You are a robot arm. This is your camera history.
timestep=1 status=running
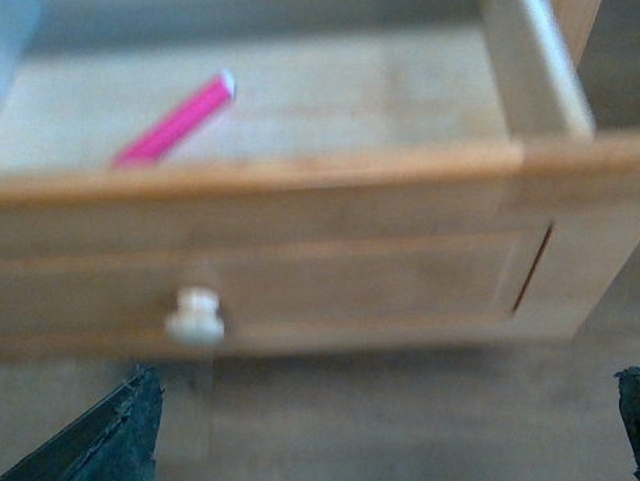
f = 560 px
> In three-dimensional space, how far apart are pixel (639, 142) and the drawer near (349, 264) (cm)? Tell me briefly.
approx 11 cm
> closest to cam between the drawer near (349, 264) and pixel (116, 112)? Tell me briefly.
The drawer near (349, 264), it seems.
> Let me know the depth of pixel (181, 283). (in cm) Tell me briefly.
Close to 24 cm.
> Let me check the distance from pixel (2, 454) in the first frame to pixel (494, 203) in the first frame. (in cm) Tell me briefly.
60 cm or so.
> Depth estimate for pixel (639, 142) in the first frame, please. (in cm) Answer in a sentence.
That's 19 cm.
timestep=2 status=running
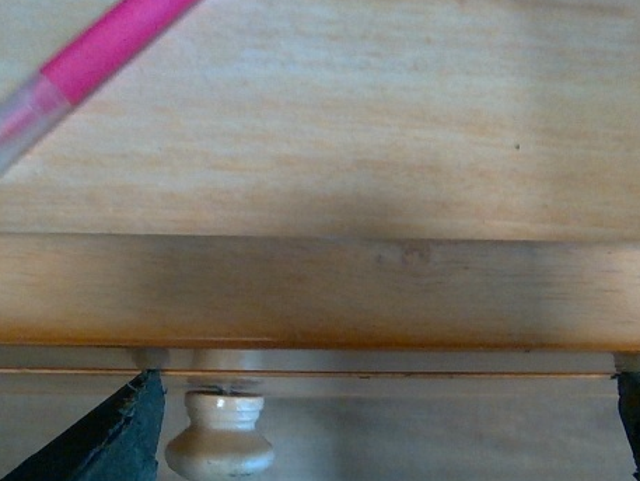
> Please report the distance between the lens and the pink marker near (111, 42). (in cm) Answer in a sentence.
Its depth is about 19 cm.
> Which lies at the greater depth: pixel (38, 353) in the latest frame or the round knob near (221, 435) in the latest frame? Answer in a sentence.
The round knob near (221, 435) in the latest frame is further.
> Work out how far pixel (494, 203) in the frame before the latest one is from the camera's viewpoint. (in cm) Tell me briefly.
20 cm.
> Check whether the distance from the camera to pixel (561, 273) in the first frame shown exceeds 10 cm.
yes
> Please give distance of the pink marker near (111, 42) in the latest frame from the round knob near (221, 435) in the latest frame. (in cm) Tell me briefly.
~14 cm
